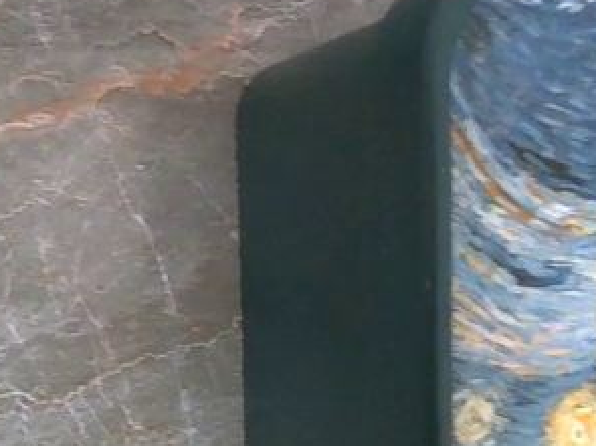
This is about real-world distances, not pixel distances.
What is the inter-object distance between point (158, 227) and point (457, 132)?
7.8 cm

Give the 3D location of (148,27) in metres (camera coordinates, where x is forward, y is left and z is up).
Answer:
(0.156, 0.030, 0.039)

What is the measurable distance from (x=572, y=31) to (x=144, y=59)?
0.275ft

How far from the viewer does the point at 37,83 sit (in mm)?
148

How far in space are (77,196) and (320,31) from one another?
6.2 centimetres

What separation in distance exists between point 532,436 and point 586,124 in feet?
0.128

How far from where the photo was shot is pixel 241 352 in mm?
166

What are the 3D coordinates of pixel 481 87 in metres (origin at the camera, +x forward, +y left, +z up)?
(0.098, -0.021, 0.016)

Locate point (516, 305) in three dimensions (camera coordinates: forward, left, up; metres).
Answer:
(0.100, -0.026, -0.010)

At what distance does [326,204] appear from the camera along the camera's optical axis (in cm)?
12.4

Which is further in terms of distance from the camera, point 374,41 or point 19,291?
point 19,291

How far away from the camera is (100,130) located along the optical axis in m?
0.153

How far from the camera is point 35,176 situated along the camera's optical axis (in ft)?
0.485

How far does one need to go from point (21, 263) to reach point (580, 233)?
0.098m

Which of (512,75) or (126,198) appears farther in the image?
(126,198)

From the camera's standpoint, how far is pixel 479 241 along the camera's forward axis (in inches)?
3.85

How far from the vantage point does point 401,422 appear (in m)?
0.103

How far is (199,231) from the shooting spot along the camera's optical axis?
162 mm

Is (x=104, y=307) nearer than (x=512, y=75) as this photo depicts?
No

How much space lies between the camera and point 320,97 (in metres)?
0.126

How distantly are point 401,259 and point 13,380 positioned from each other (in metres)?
0.085
